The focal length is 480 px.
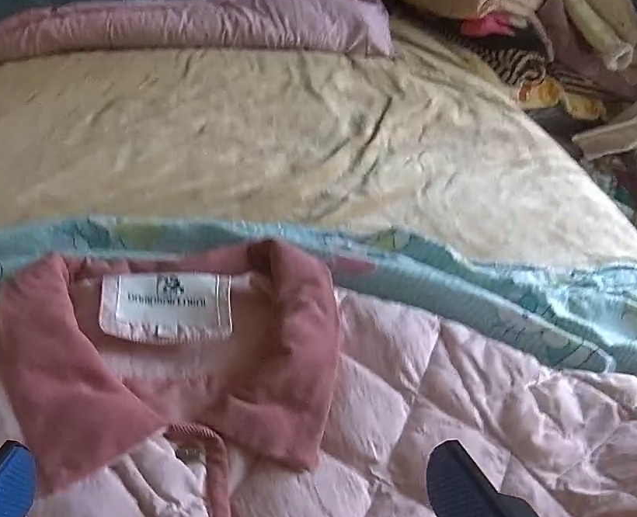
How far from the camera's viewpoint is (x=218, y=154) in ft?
1.86

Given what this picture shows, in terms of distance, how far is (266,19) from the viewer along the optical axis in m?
0.93

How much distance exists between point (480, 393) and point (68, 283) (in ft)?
0.99

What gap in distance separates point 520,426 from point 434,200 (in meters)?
0.33

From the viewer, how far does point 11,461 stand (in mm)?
81

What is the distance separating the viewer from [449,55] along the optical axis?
1.15 meters

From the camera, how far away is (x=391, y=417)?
28.6cm

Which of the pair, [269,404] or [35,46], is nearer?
[269,404]

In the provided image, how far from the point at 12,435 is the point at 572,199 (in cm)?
75.6

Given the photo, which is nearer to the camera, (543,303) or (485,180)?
(543,303)

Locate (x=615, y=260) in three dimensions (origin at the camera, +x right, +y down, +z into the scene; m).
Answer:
(0.405, -0.011, 0.559)

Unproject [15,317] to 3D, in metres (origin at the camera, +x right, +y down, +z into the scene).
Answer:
(-0.192, 0.034, 0.261)

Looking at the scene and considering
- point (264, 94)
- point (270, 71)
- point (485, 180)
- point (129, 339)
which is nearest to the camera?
point (129, 339)

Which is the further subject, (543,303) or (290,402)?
(543,303)

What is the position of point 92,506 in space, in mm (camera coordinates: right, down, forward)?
(-115, 129, 204)

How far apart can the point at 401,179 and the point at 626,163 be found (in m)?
1.15

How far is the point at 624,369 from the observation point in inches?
15.48

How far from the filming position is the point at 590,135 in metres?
1.37

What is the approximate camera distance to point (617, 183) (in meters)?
1.27

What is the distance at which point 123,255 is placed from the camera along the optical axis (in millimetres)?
357

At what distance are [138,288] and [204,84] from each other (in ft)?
1.75

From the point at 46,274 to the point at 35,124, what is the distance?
0.41 meters

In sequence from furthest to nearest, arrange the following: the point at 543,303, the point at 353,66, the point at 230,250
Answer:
the point at 353,66 > the point at 543,303 > the point at 230,250
